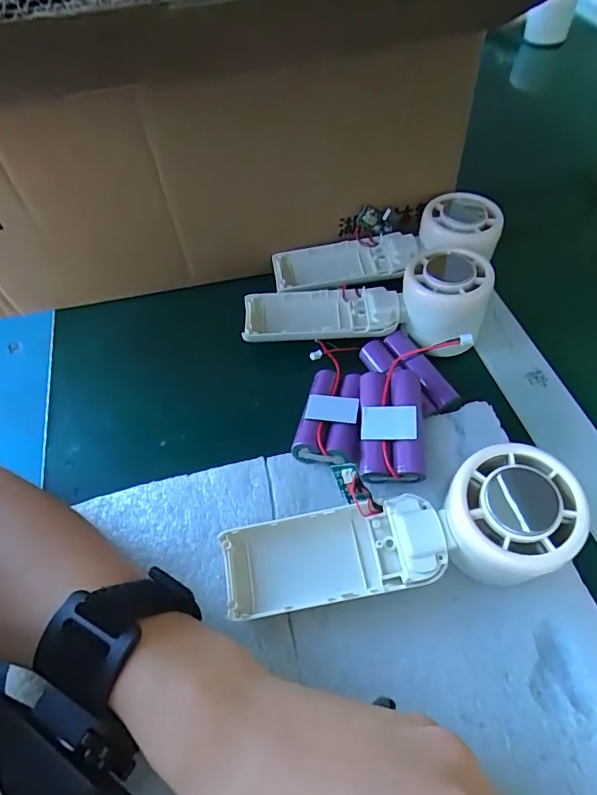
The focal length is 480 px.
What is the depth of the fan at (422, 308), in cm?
33.4
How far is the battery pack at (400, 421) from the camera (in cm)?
27.9
